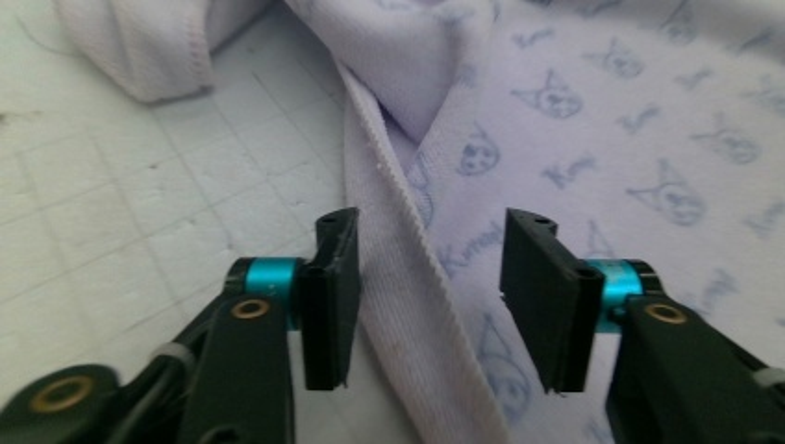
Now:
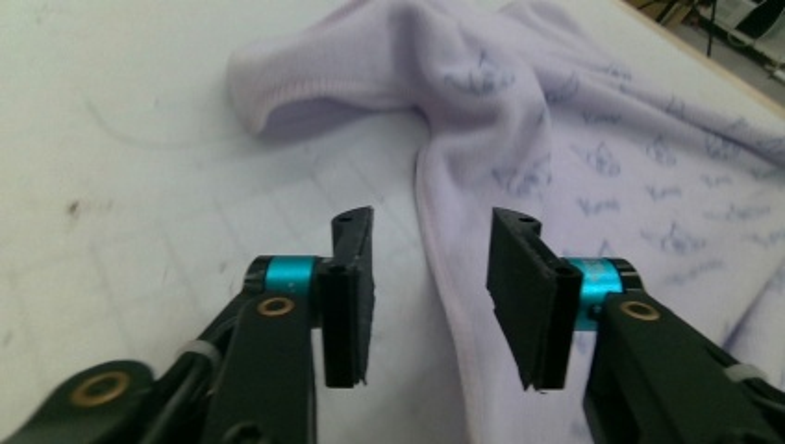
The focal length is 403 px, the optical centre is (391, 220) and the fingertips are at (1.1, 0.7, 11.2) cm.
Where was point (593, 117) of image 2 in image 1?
[593, 7]
